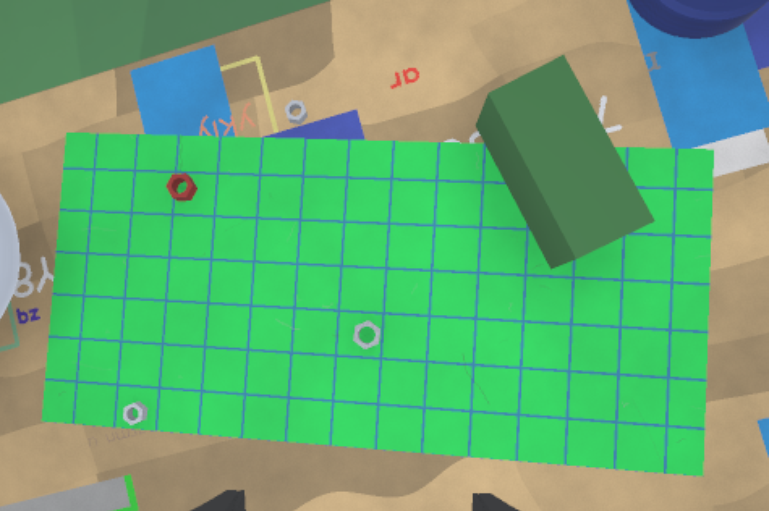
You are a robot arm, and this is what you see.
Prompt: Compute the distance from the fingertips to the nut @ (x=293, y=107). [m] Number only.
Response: 0.267

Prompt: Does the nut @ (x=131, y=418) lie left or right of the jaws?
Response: left

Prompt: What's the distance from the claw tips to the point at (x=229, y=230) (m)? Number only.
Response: 0.231

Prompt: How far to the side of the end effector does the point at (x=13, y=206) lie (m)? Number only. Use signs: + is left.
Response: +0.243

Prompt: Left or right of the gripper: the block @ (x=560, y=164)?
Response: right

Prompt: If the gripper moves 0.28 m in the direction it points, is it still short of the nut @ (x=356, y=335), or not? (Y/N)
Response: N

